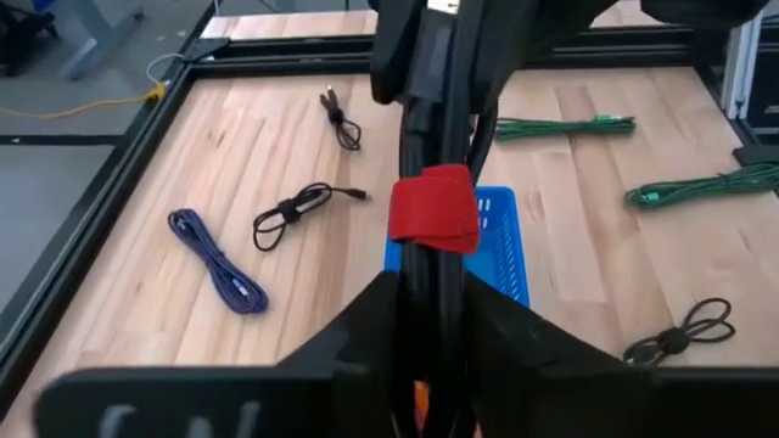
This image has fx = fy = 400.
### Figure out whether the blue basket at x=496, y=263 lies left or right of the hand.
Hmm, right.

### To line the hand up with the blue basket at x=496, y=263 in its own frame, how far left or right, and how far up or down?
The gripper should go 3.5 in to the right and 4.3 in down.

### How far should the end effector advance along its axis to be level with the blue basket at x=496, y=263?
Looks like 9.7 in.

